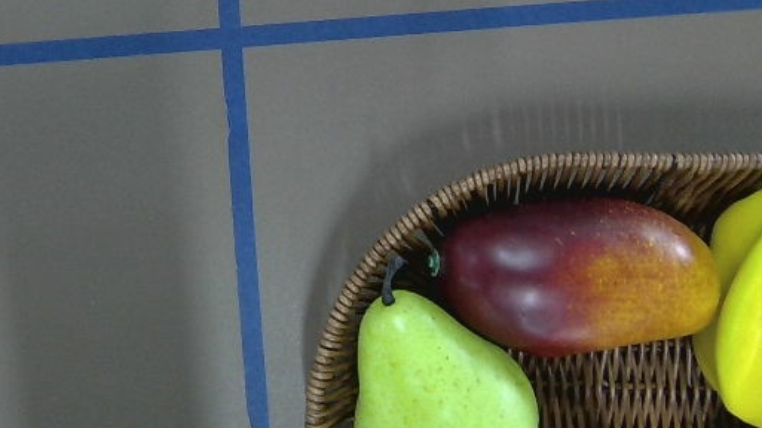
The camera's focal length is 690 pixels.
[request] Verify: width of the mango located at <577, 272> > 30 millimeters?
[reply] Yep
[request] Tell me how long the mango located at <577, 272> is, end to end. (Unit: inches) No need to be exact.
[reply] 4 inches
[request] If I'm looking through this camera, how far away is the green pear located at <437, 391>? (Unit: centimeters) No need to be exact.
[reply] 26 centimeters
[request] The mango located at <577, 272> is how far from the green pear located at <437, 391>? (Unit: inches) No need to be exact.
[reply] 3 inches
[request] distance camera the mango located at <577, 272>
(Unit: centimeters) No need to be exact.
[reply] 27 centimeters
